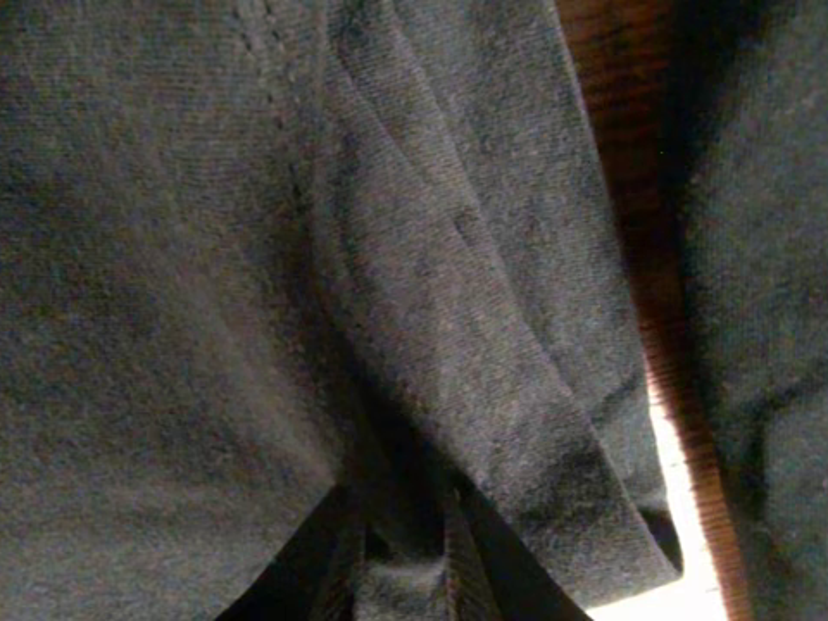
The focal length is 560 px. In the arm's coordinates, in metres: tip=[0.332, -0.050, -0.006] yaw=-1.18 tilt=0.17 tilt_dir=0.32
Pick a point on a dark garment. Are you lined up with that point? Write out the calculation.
Dark garment: pixel (813, 161)
Where the gripper would land: (402, 514)
Gap right in the image ≈ 0.042 m
Gap up in the image ≈ 0.058 m
Image right, in the arm's axes = (cos(yaw), sin(yaw)) = (cos(-1.18), sin(-1.18)) = (0.381, -0.925)
Image up, in the arm's axes = (-sin(yaw), cos(yaw)) = (0.925, 0.381)
Move = gap right × image right + gap up × image up = 0.042 × (0.381, -0.925) + 0.058 × (0.925, 0.381) = (0.070, -0.017) m
Target = tip + move = (0.332, -0.050) + (0.070, -0.017) = (0.402, -0.067) m
Length of the move = √(0.070² + (-0.017)²) = 0.072 m
Lined up (within 0.02 m)? 0.072 ≥ 0.02, so no
